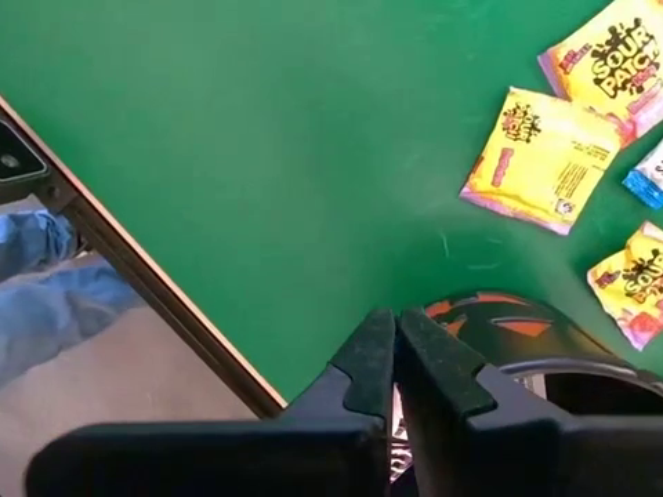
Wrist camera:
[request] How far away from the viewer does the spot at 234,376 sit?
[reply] 34.3 cm
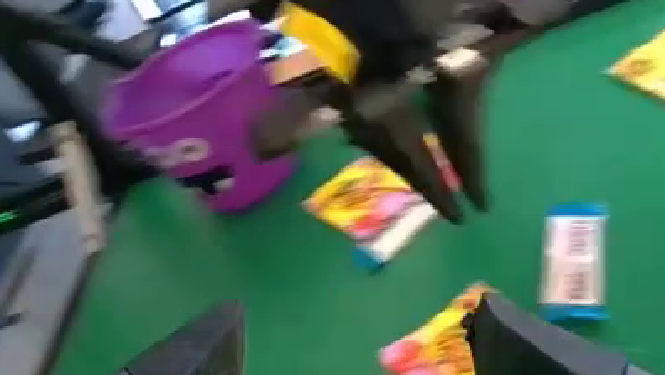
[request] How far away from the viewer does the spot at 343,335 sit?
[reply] 37.4 cm
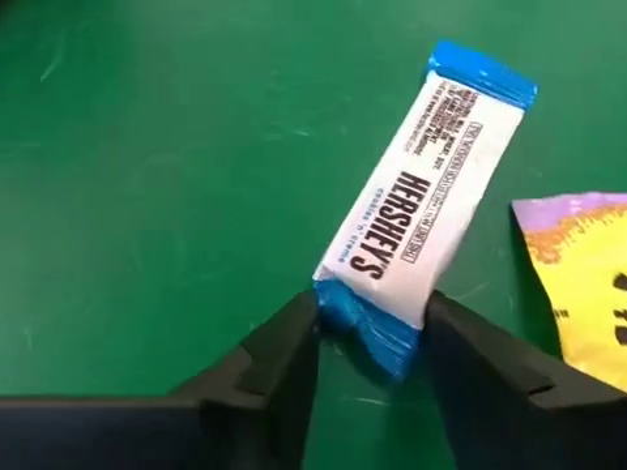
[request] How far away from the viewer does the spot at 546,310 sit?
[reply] 10.3 cm
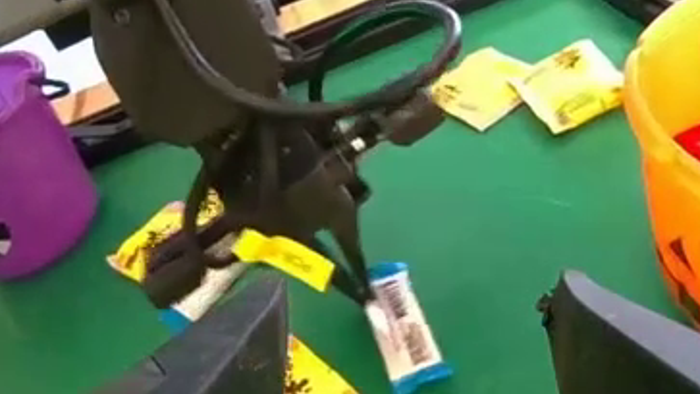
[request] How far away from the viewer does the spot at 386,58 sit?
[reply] 59.1 cm
